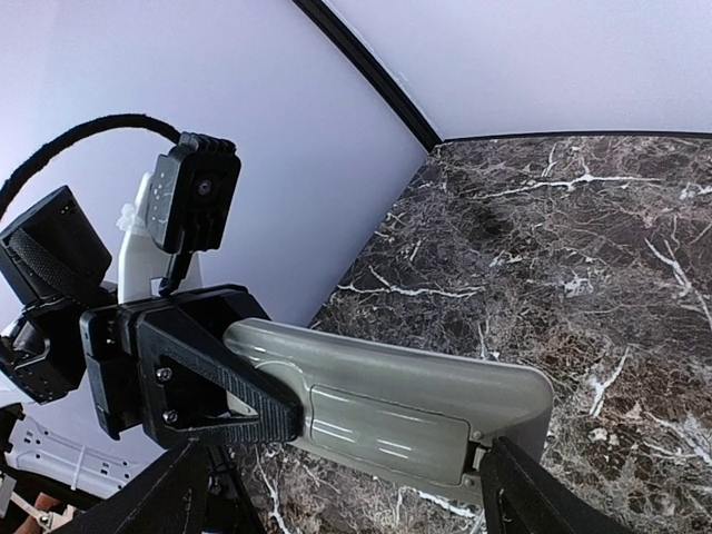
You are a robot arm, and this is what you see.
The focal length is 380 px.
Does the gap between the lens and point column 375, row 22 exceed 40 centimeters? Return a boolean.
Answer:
True
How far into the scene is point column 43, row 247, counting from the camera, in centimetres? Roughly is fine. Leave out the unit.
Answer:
17
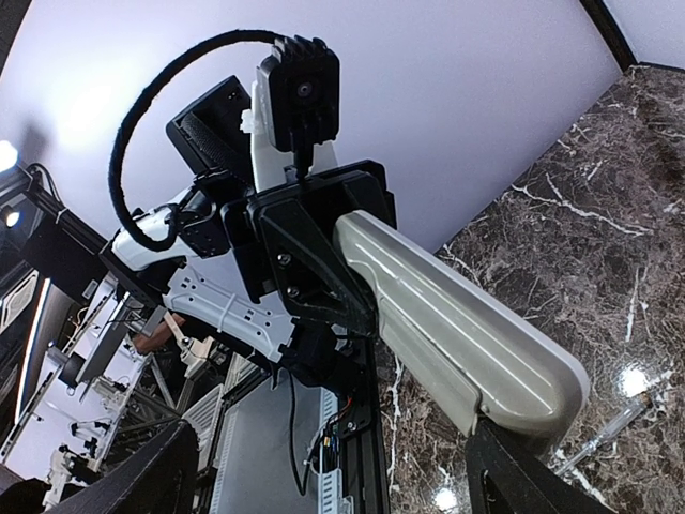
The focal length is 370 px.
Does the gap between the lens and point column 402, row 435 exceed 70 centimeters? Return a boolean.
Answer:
False
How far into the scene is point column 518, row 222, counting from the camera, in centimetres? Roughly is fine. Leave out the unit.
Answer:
51
